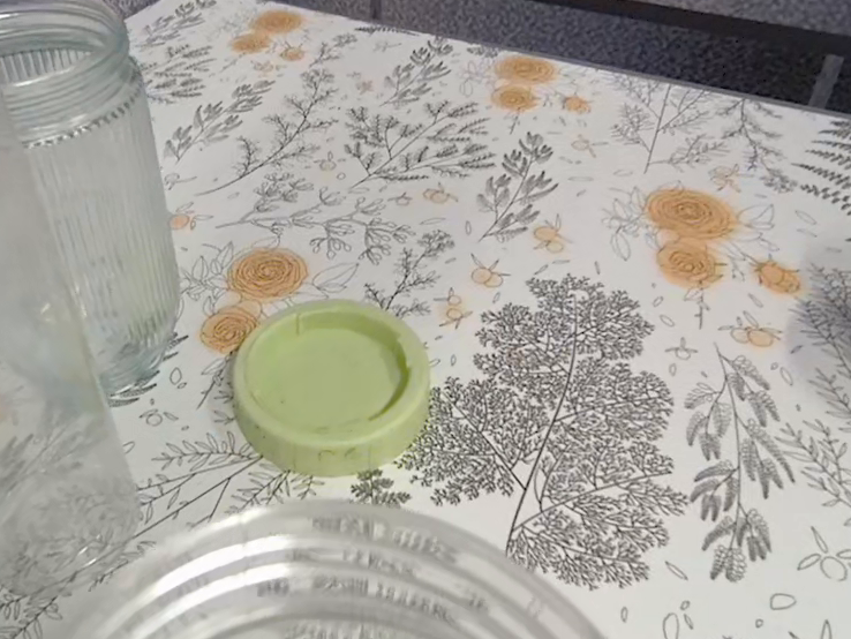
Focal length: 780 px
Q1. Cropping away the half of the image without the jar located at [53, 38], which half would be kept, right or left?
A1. Left

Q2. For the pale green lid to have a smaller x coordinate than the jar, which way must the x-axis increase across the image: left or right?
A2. Left

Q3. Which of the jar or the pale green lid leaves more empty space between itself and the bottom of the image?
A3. The jar

